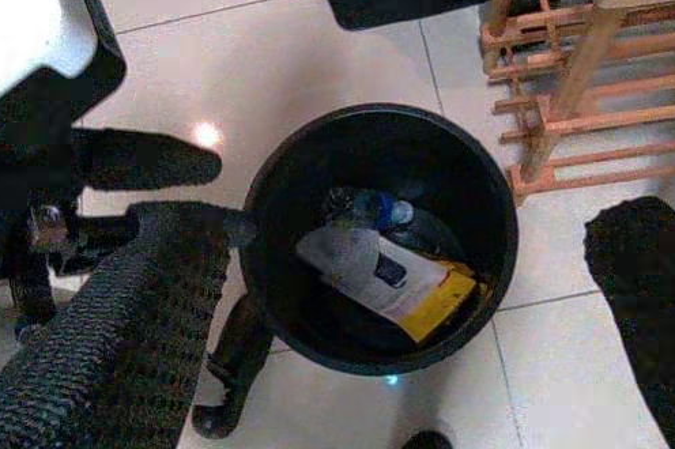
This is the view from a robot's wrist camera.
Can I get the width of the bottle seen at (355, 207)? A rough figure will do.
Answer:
Approximately 5 cm.
